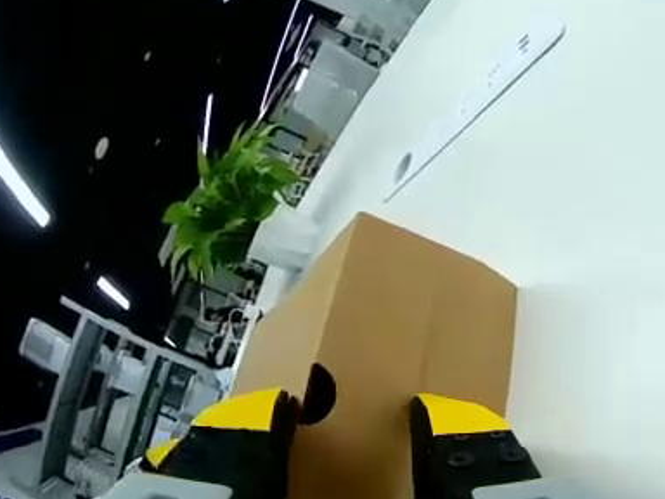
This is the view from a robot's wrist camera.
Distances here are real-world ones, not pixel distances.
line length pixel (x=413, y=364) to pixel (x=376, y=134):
71.2 centimeters
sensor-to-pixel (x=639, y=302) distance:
11.6 centimeters
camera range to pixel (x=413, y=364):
12.8 centimeters
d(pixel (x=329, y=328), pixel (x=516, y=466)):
7.6 centimeters
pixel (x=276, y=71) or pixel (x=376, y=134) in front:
pixel (x=376, y=134)
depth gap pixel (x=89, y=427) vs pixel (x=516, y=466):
251.3 centimeters
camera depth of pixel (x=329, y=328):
12.4 centimeters
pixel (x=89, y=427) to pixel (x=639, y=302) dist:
385.3 centimeters
